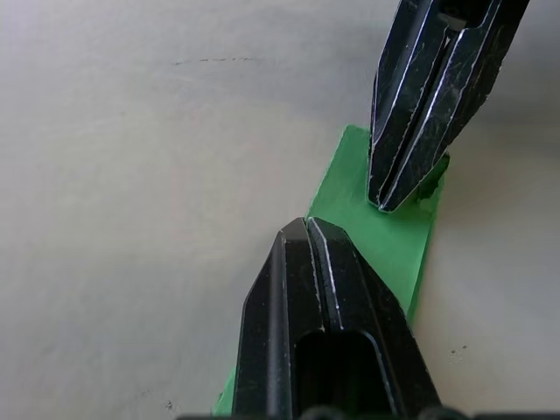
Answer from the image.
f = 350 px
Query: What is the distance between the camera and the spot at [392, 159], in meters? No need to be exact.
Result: Looks like 0.10 meters.
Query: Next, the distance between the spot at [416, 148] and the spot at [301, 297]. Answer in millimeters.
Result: 56 millimeters or so.
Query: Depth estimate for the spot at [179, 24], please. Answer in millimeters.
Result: 146 millimeters from the camera.
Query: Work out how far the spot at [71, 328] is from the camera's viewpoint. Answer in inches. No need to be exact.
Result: 3 inches or so.
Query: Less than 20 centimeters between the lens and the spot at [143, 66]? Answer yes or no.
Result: Yes
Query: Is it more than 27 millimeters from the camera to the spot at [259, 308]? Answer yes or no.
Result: Yes
